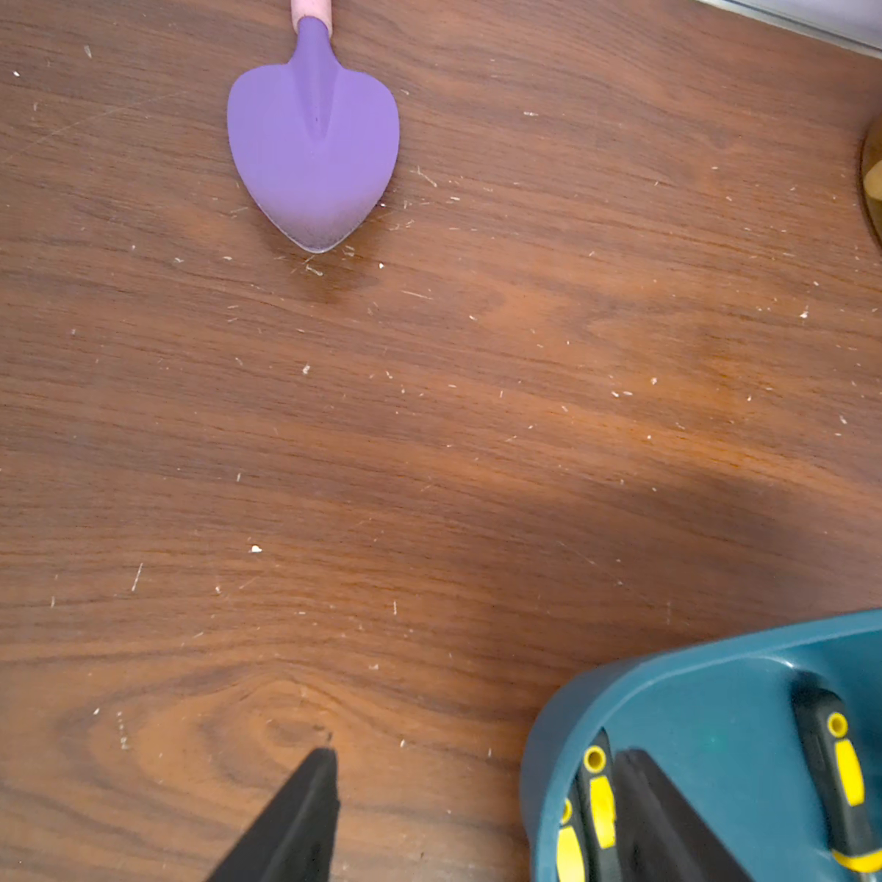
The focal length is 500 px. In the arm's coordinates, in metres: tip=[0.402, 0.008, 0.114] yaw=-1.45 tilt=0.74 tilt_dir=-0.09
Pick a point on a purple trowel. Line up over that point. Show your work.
Purple trowel: pixel (314, 145)
Spot straight below the gripper: (422, 688)
Gap right in the image: about -0.053 m
Gap up in the image: about 0.211 m
Image right, in the arm's axes = (cos(yaw), sin(yaw)) = (cos(-1.45), sin(-1.45)) = (0.121, -0.993)
Image up, in the arm's axes = (-sin(yaw), cos(yaw)) = (0.993, 0.121)
Move = gap right * image right + gap up * image up = -0.053 * (0.121, -0.993) + 0.211 * (0.993, 0.121) = (0.203, 0.078) m
New position = tip + move = (0.402, 0.008) + (0.203, 0.078) = (0.605, 0.086) m
Distance to move = sqrt(0.203^2 + 0.078^2) = 0.217 m
Lined up already (within 0.02 m)? 0.217 >= 0.02, so no
